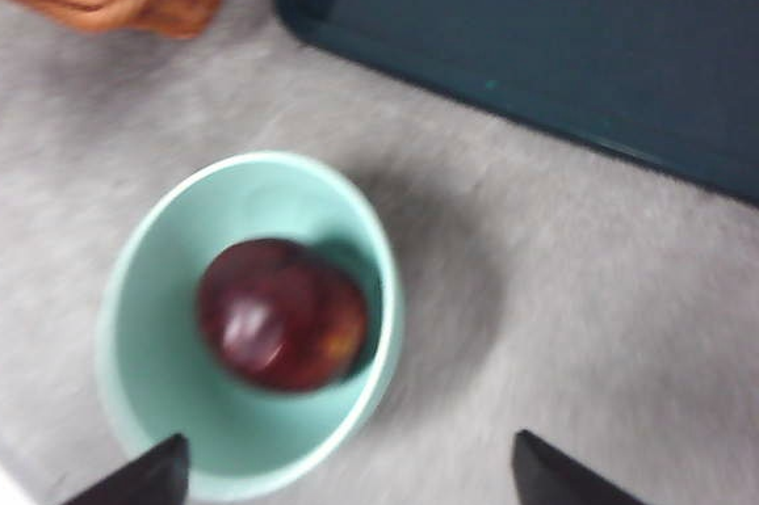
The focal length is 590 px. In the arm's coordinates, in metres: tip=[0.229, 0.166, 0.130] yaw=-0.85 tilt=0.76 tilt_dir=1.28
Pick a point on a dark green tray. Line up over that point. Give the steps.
Dark green tray: at (641, 78)
Where the gripper would land: (482, 457)
Gap right in the image ≈ 0.066 m
Gap up in the image ≈ 0.135 m
Image right, in the arm's axes = (cos(yaw), sin(yaw)) = (cos(-0.85), sin(-0.85)) = (0.660, -0.751)
Image up, in the arm's axes = (-sin(yaw), cos(yaw)) = (0.751, 0.660)
Move = gap right × image right + gap up × image up = 0.066 × (0.660, -0.751) + 0.135 × (0.751, 0.660) = (0.145, 0.040) m
Target = tip + move = (0.229, 0.166) + (0.145, 0.040) = (0.374, 0.206) m
Distance to move = √(0.145² + 0.040²) = 0.150 m
Already lined up (within 0.02 m)? 0.150 ≥ 0.02, so no
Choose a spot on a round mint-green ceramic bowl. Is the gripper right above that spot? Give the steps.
Round mint-green ceramic bowl: at (255, 438)
Where the gripper would land: (482, 457)
Gap right in the image ≈ -0.081 m
Gap up in the image ≈ 0.007 m
Image right, in the arm's axes = (cos(yaw), sin(yaw)) = (cos(-0.85), sin(-0.85)) = (0.660, -0.751)
Image up, in the arm's axes = (-sin(yaw), cos(yaw)) = (0.751, 0.660)
Move = gap right × image right + gap up × image up = -0.081 × (0.660, -0.751) + 0.007 × (0.751, 0.660) = (-0.048, 0.065) m
Target = tip + move = (0.229, 0.166) + (-0.048, 0.065) = (0.181, 0.231) m
Distance to move = √((-0.048)² + 0.065²) = 0.081 m
Lined up (within 0.02 m)? 0.081 ≥ 0.02, so no
